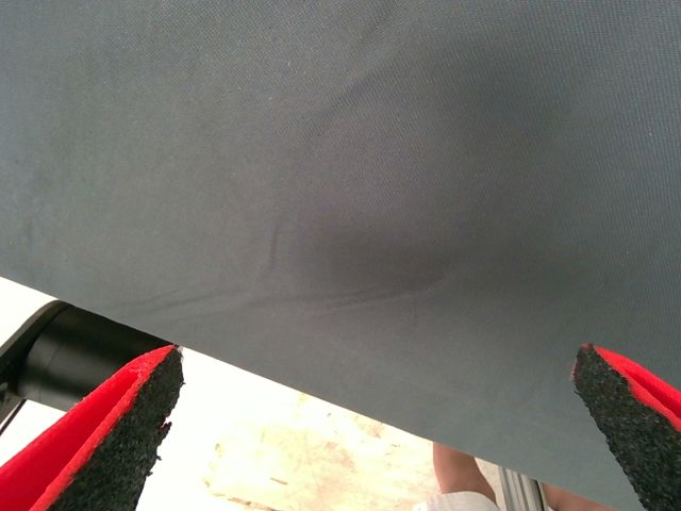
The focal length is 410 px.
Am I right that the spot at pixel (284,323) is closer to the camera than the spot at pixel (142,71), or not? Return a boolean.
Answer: False
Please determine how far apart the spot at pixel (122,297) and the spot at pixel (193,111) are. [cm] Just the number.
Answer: 11.6
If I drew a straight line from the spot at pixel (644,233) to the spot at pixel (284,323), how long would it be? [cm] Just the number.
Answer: 17.2
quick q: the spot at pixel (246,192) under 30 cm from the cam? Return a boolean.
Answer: True
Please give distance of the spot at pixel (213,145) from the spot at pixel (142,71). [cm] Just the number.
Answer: 3.7
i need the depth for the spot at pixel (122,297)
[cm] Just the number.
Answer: 22.2
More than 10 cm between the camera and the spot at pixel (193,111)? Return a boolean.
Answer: True
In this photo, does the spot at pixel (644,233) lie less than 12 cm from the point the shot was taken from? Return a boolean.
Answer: False
